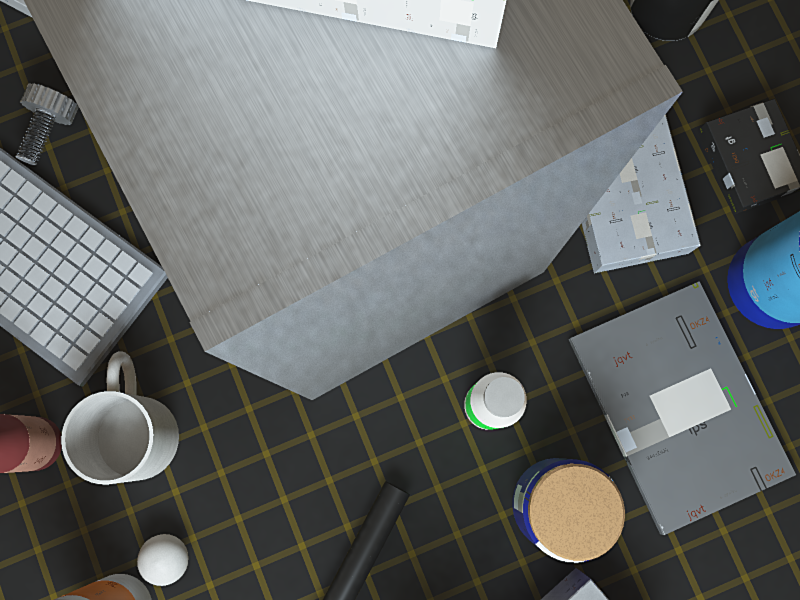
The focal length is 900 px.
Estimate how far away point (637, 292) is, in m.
0.831
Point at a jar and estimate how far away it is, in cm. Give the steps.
Pixel: (569, 509)
Edges: (533, 543), (604, 473)
Span in pixels = sqrt((604 - 533)**2 + (543 - 473)**2) = 100 px
True span ~ 8.0 cm
Distance from the camera = focal length * true span / span in pixels = 900 * 8.0 / 100 = 72.0 cm
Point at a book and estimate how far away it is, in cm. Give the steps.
Pixel: (681, 408)
Edges: (636, 309), (728, 505)
Span in pixels = sqrt((728 - 636)**2 + (505 - 309)**2) = 217 px
True span ~ 18.9 cm
Distance from the camera = focal length * true span / span in pixels = 900 * 18.9 / 217 = 78.4 cm
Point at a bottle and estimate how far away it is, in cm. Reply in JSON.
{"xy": [495, 401], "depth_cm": 67.6}
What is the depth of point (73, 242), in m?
0.827
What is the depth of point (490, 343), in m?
0.825
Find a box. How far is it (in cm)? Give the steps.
Pixel: (752, 155)
Edges: (735, 112), (772, 200)
Span in pixels = sqrt((772 - 735)**2 + (200 - 112)**2) = 95 px
True span ~ 8.9 cm
Distance from the camera = focal length * true span / span in pixels = 900 * 8.9 / 95 = 84.3 cm
